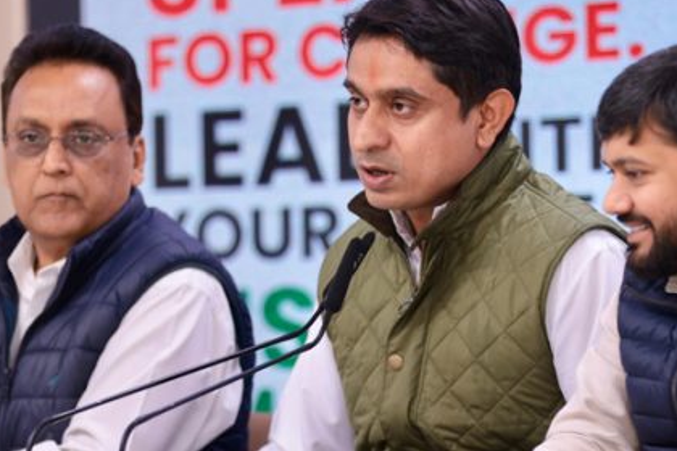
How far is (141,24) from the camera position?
875 cm

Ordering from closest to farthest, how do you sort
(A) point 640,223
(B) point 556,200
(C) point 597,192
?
(A) point 640,223
(B) point 556,200
(C) point 597,192

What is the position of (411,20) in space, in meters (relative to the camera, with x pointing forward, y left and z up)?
(5.73, -0.12, 0.33)

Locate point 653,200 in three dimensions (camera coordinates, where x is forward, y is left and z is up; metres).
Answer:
(4.97, -0.44, 0.04)

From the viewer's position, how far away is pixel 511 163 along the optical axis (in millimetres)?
5933

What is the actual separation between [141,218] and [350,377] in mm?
1005

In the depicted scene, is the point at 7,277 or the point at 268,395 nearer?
the point at 7,277

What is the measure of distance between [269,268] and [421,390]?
2.68 m

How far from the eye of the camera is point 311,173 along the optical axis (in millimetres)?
8356

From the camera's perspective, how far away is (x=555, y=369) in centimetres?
569

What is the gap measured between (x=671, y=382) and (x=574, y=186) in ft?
9.08

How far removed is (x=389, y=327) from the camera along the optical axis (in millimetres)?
5910

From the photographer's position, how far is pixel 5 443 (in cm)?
661

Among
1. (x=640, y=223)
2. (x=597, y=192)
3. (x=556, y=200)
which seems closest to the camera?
(x=640, y=223)

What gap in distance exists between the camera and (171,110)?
8.65 meters

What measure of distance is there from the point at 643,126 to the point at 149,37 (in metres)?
3.86

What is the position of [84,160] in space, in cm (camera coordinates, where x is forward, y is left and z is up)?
(691, 49, 13)

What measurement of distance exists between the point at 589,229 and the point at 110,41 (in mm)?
1577

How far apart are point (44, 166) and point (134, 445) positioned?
0.74 m

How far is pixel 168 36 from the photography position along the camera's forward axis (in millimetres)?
8683

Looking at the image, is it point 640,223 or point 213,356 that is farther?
point 213,356

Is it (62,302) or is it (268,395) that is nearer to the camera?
(62,302)

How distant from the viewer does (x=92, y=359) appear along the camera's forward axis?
654cm
